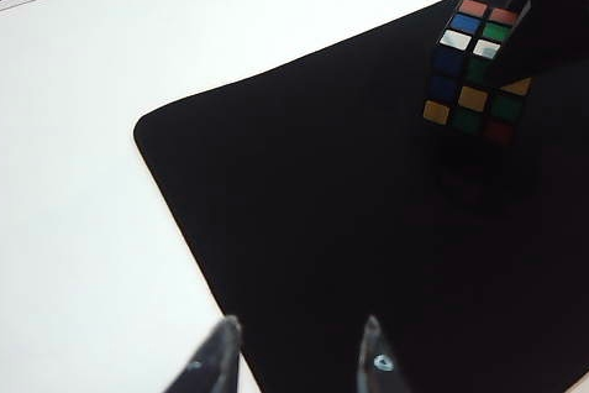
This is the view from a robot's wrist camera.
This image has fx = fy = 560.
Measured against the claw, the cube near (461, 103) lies right.
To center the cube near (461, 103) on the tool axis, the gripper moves 7.3 cm to the right and 8.2 cm down.
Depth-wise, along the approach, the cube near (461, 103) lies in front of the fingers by 24.5 cm.
